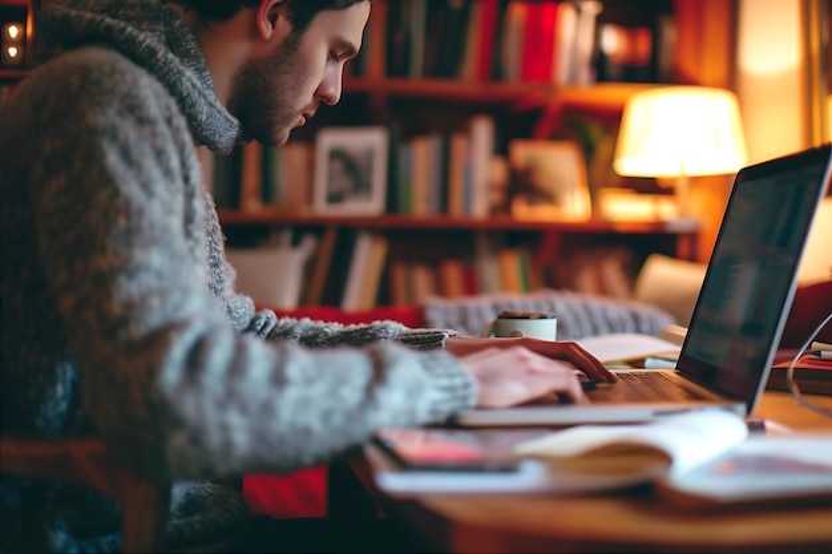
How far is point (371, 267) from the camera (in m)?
2.97
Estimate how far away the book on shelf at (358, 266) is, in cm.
294.3
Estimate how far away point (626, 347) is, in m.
1.29
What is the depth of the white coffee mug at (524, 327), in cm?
123.3
